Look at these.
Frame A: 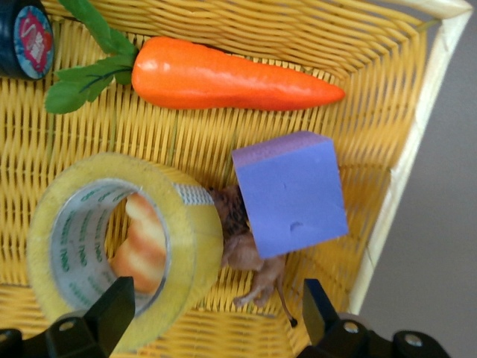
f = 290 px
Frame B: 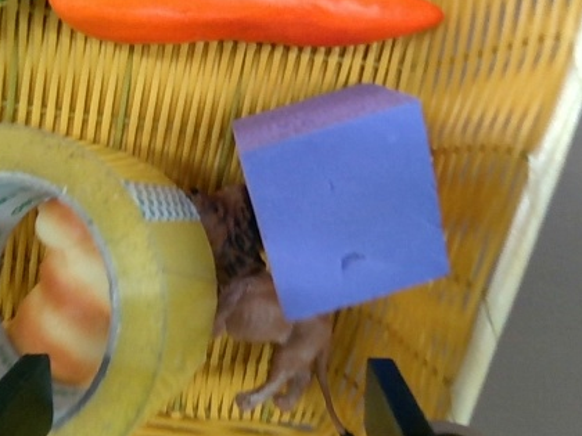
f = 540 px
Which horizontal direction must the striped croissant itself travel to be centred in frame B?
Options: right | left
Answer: right
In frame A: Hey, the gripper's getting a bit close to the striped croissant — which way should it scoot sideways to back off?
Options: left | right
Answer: right
